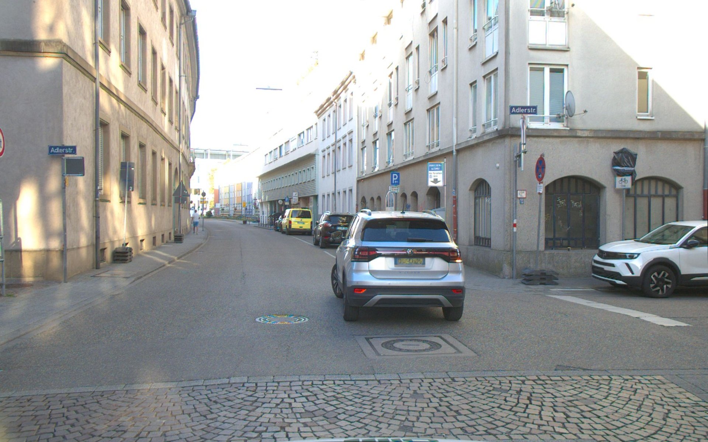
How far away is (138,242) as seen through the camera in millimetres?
21829

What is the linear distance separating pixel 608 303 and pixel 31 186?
12.6 metres

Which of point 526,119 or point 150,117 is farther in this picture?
point 150,117

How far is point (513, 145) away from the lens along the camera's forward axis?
15.3 m

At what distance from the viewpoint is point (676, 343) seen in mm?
7440

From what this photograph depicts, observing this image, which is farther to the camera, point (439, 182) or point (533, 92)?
point (439, 182)

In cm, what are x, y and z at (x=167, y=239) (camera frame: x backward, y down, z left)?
(-3007, 106, 970)

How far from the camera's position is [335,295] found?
445 inches

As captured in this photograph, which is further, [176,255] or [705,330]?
[176,255]

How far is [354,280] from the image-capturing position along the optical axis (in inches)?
316

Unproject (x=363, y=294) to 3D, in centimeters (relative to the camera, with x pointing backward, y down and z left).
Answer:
(-798, 98, -5)

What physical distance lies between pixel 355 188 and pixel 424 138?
584 inches

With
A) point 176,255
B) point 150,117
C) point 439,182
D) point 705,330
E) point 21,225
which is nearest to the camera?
point 705,330

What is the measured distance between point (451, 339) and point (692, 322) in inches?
159

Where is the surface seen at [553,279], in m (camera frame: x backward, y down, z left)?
(-14.23, 1.41, -4.63)

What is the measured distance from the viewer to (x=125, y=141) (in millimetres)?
20682

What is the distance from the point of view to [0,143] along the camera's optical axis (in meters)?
11.5

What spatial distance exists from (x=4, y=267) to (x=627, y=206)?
611 inches

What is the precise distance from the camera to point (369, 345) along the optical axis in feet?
25.4

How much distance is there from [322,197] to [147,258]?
30.1 metres

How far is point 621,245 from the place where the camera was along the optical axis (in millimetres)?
13095

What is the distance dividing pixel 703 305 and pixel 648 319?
8.42ft

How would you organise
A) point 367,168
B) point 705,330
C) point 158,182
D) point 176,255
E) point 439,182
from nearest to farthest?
point 705,330 → point 439,182 → point 176,255 → point 158,182 → point 367,168
